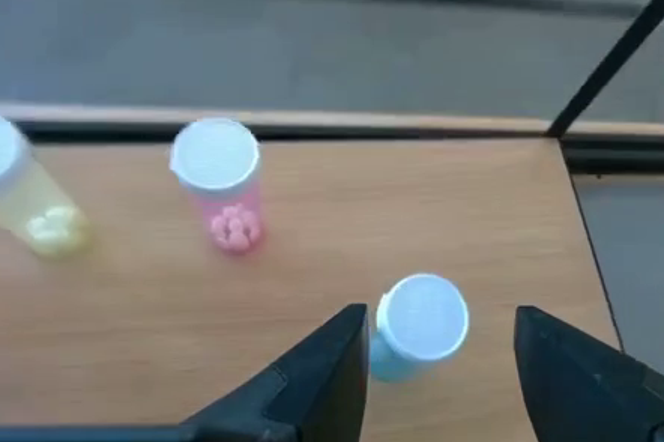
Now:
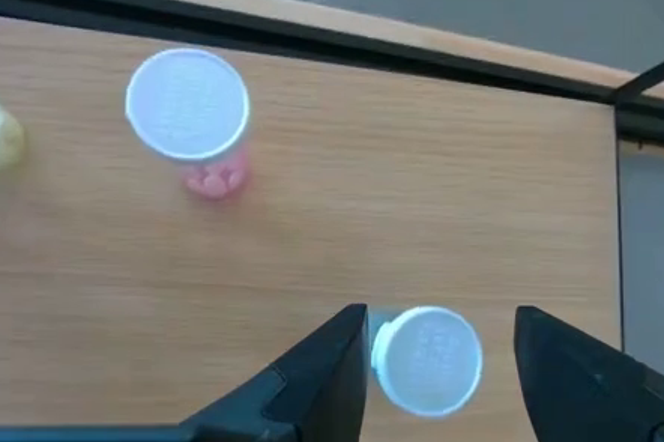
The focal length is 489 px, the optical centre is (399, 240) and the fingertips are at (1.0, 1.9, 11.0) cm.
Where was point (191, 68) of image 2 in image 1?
[218, 131]
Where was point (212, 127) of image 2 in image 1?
[233, 166]
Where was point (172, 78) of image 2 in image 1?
[205, 138]
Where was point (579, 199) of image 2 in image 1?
[543, 214]
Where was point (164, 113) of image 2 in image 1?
[201, 161]
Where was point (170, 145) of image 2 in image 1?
[206, 181]
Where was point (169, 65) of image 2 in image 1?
[203, 130]
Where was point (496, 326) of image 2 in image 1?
[495, 329]
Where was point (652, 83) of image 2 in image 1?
[575, 115]
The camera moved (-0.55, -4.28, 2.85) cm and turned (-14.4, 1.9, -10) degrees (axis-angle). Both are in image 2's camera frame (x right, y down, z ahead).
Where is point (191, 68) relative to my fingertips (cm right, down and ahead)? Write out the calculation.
Match in image 1: (218, 131)
Lens distortion: small
With the camera's turn undone = (218, 131) rotated by (14.4, -1.9, 10) degrees = (215, -47)
Shift in y = -47 - 68 = -115 px
Pixels from centre = -47 - 240 = -287 px
Depth = (focal length · move down - pixels from centre · move ahead) / shift = (489 · (-4.28) - (-287) · 2.85) / (-115) = (-2092.92 - (-817.95)) / (-115) = -1274.97 / (-115) = 11.1 cm
Right of the camera = (x - centre x) · depth / focal length = (191 - 399) · 11.1 / 489 = -4.7 cm
Down from the camera = (y - centre y) · depth / focal length = (68 - 240) · 11.1 / 489 = -3.9 cm
From the fingertips = (right, down, depth) - fingertips = (-4.7, -3.9, 11.1) - (1.0, 1.9, 11.0) = (-5.7, -5.8, 0.1) cm
Is that point where the fingertips would close? no
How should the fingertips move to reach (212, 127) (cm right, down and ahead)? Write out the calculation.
Match in image 1: (233, 166)
Lens distortion: small
With the camera's turn undone = (233, 166) rotated by (14.4, -1.9, 10) degrees = (228, -2)
Shift in y = -2 - 127 = -129 px
Pixels from centre = -2 - 240 = -242 px
Depth = (focal length · move down - pixels from centre · move ahead) / shift = (489 · (-4.28) - (-242) · 2.85) / (-129) = (-2092.92 - (-689.7)) / (-129) = -1403.22 / (-129) = 10.9 cm
Right of the camera = (x - centre x) · depth / focal length = (212 - 399) · 10.9 / 489 = -4.2 cm
Down from the camera = (y - centre y) · depth / focal length = (127 - 240) · 10.9 / 489 = -2.5 cm
From the fingertips = (right, down, depth) - fingertips = (-4.2, -2.5, 10.9) - (1.0, 1.9, 11.0) = (-5.2, -4.4, -0.1) cm
Is that point where the fingertips would close? no
